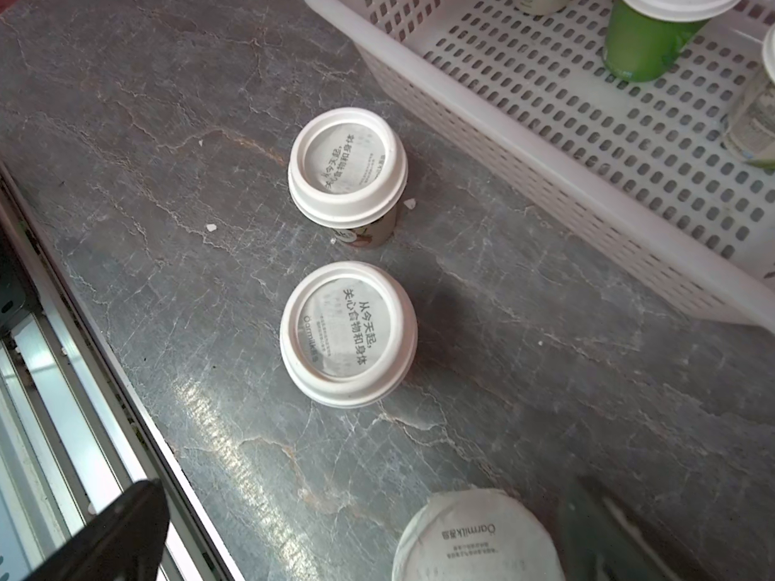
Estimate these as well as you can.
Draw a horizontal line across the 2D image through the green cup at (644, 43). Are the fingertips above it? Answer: no
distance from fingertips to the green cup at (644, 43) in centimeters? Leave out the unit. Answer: 31.8
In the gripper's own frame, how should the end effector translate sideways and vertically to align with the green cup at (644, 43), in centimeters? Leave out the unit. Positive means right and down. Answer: (18.4, -8.4)
